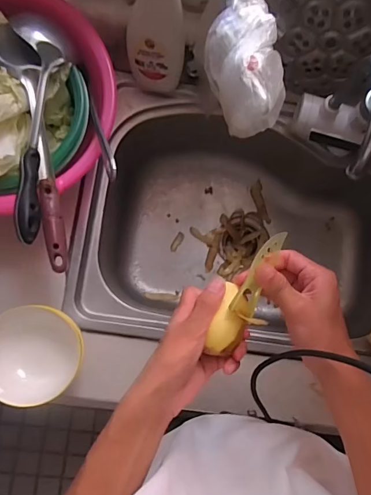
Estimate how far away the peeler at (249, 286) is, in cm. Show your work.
Opposite edges: (281, 232), (249, 324)
Physical size ≈ 10.2 cm
Size in the image = √((281 - 249)² + (324 - 232)²) = 97 px
Focal length ≈ 410 px
Distance from the camera = focal length · physical size / size in the image = 410 · 10.2 / 97 = 43.1 cm
